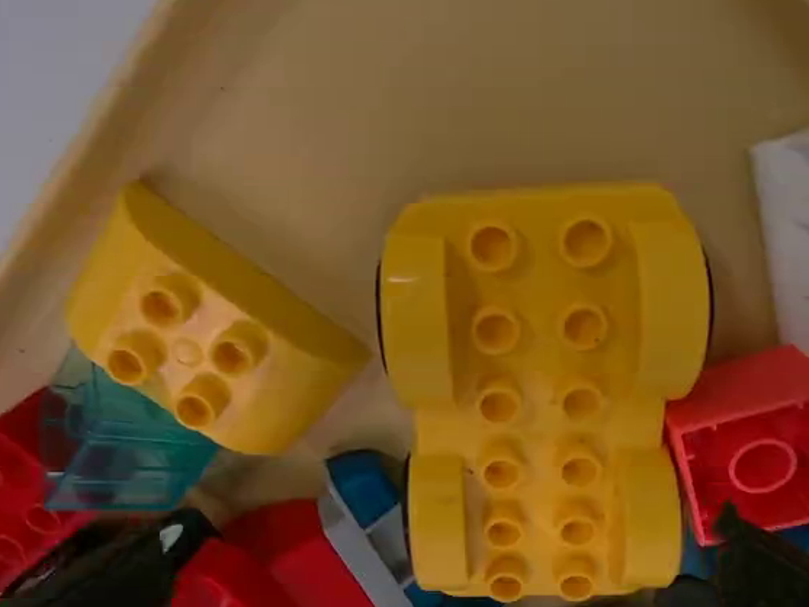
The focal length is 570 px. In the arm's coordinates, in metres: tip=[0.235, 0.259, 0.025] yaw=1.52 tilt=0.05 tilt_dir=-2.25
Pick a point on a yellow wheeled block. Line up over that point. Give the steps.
Yellow wheeled block: at (545, 312)
Going straight down, the gripper lands at: (447, 456)
Offset right in the picture ≈ 0.018 m
Offset up in the picture ≈ 0.032 m
Picture right, in the arm's axes = (cos(yaw), sin(yaw)) = (cos(1.52), sin(1.52)) = (0.051, 0.999)
Picture up, in the arm's axes = (-sin(yaw), cos(yaw)) = (-0.999, 0.051)
Move = offset right × picture right + offset up × picture up = 0.018 × (0.051, 0.999) + 0.032 × (-0.999, 0.051) = (-0.031, 0.020) m
New position = tip + move = (0.235, 0.259) + (-0.031, 0.020) = (0.204, 0.279) m
Length of the move = √((-0.031)² + 0.020²) = 0.037 m
Already lined up (within 0.02 m)? 0.037 ≥ 0.02, so no
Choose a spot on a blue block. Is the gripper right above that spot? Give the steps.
Blue block: at (118, 452)
Going straight down, the gripper lands at: (447, 456)
Offset right in the picture ≈ -0.074 m
Offset up in the picture ≈ -0.003 m
Picture right, in the arm's axes = (cos(yaw), sin(yaw)) = (cos(1.52), sin(1.52)) = (0.051, 0.999)
Picture up, in the arm's axes = (-sin(yaw), cos(yaw)) = (-0.999, 0.051)
Move = offset right × picture right + offset up × picture up = -0.074 × (0.051, 0.999) + (-0.003) × (-0.999, 0.051) = (-0.001, -0.074) m
New position = tip + move = (0.235, 0.259) + (-0.001, -0.074) = (0.234, 0.185) m
Length of the move = √((-0.001)² + (-0.074)²) = 0.074 m
Lined up (within 0.02 m)? 0.074 ≥ 0.02, so no
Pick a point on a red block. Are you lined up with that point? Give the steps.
Red block: at (757, 436)
Going straight down, the gripper lands at: (447, 456)
Offset right in the picture ≈ 0.064 m
Offset up in the picture ≈ 0.006 m
Picture right, in the arm's axes = (cos(yaw), sin(yaw)) = (cos(1.52), sin(1.52)) = (0.051, 0.999)
Picture up, in the arm's axes = (-sin(yaw), cos(yaw)) = (-0.999, 0.051)
Move = offset right × picture right + offset up × picture up = 0.064 × (0.051, 0.999) + 0.006 × (-0.999, 0.051) = (-0.003, 0.064) m
New position = tip + move = (0.235, 0.259) + (-0.003, 0.064) = (0.232, 0.323) m
Length of the move = √((-0.003)² + 0.064²) = 0.064 m
Lined up (within 0.02 m)? 0.064 ≥ 0.02, so no
